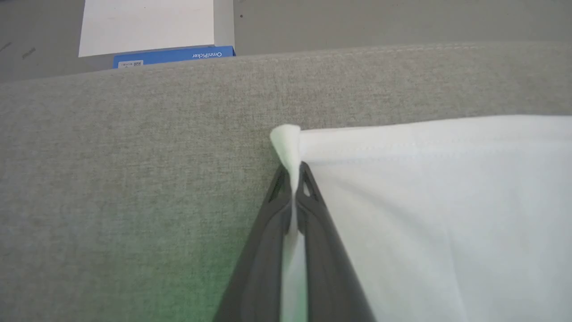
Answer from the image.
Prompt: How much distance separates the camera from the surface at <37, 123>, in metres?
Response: 0.105 m

